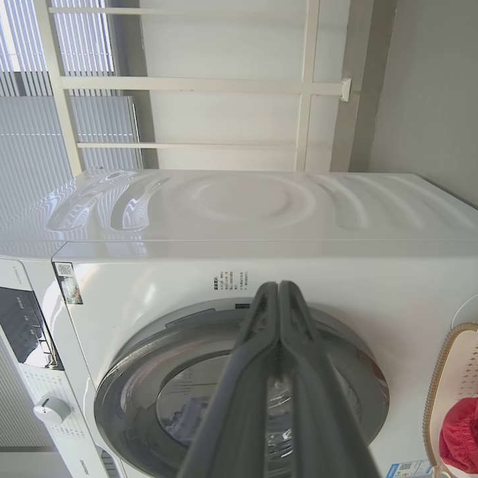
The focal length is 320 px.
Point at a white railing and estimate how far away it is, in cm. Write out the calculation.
Location: (305, 88)
Opposite edges: (52, 87), (350, 82)
Apparent span = √((350 − 52)² + (87 − 82)²) = 298 px
True span ≈ 92.3 cm
Distance from the camera = focal length × true span ÷ apparent span = 320 × 92.3 ÷ 298 = 99.1 cm
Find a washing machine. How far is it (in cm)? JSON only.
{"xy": [119, 276], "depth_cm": 40.5}
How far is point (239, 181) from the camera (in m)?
0.656
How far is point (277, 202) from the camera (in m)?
0.566
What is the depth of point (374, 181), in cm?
68.3
